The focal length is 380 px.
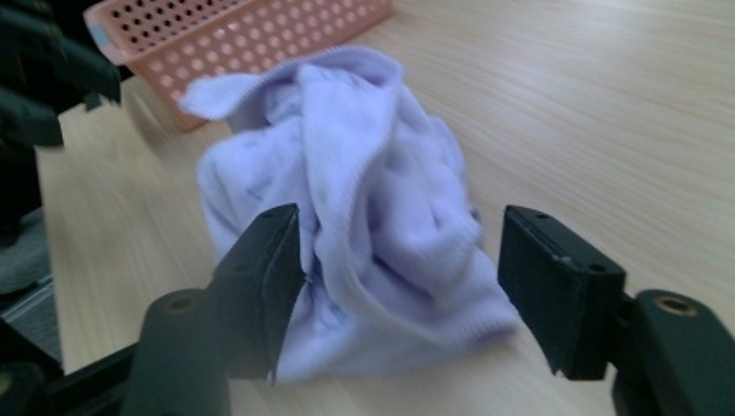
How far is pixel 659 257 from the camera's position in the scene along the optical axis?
0.192 m

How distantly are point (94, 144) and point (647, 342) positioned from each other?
481mm

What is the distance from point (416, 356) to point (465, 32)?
322mm

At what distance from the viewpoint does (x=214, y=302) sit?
2.58 inches

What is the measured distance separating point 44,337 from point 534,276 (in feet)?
4.782

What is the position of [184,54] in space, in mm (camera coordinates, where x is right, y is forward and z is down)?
(-158, 325, -133)

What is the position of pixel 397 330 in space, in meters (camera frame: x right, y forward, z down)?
(0.014, 0.164, 0.054)

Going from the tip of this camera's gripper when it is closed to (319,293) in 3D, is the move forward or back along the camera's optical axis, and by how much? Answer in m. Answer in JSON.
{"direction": "forward", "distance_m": 0.063}

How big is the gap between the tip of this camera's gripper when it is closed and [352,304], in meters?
0.052

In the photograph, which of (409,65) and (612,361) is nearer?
(612,361)

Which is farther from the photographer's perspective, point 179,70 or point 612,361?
point 179,70

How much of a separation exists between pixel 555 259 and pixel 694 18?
369 mm

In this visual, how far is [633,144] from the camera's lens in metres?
0.241

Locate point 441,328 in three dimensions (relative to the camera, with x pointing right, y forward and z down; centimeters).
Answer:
(3.4, 17.5, 5.6)

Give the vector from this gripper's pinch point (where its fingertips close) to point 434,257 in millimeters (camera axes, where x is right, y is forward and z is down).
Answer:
(20, 50, 15)

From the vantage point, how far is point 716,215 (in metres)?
0.200

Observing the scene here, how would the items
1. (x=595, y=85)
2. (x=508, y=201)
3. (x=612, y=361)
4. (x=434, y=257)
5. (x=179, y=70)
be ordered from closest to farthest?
1. (x=612, y=361)
2. (x=434, y=257)
3. (x=508, y=201)
4. (x=595, y=85)
5. (x=179, y=70)

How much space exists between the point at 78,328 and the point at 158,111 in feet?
0.819

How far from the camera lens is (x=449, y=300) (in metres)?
0.174

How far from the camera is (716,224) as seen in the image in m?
0.196

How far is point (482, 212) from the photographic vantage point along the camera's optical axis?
0.767 ft

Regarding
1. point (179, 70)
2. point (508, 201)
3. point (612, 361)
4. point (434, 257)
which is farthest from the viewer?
point (179, 70)

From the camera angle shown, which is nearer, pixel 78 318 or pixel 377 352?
pixel 377 352

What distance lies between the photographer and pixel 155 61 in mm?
315

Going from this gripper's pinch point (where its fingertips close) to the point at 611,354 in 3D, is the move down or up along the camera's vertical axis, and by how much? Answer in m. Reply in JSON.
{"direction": "down", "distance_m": 0.022}

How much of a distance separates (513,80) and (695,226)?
16.8cm

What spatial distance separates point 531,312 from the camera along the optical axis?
0.087 meters
